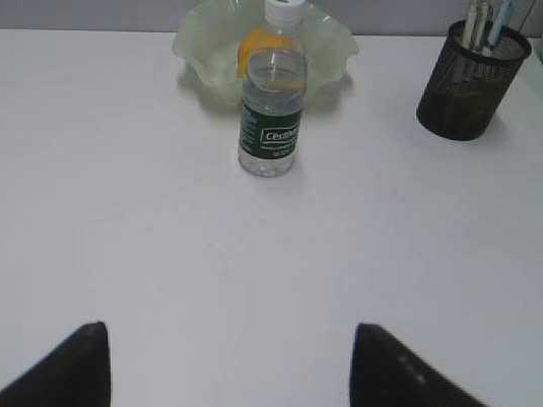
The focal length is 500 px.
1. L/R offset to the bottle from the tips? Answer in mm. Tell me briefly.
Approximately 44 mm right.
2. Say the depth of the bottle. Answer in mm. Tell me briefly.
431 mm, roughly.
3. In the wrist-mounted camera's picture, how far above or below the tool's aim does the bottle appear? Answer in mm. Tell me briefly.
Should be 44 mm up.
